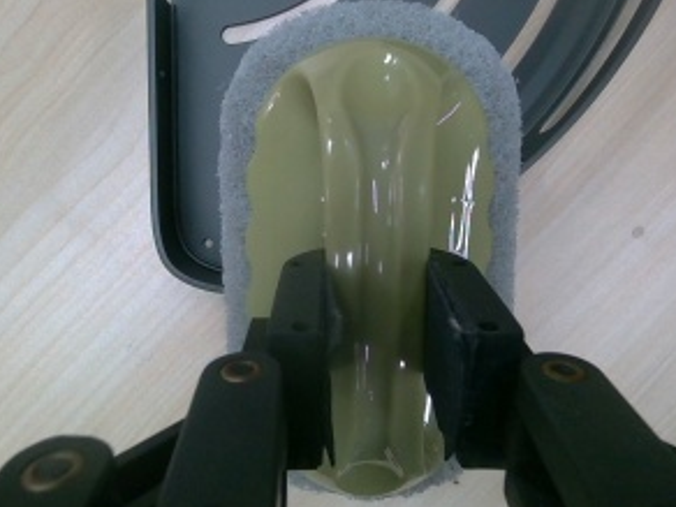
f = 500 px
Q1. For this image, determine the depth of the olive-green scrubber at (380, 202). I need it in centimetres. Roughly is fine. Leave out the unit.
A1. 9

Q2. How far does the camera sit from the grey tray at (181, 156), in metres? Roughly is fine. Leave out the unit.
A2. 0.23

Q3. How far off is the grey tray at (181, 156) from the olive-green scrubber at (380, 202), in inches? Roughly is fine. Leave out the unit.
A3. 6

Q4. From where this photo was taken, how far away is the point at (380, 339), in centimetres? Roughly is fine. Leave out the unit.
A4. 10

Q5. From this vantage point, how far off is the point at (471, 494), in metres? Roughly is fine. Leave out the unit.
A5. 0.27

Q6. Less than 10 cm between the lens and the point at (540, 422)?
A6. Yes.

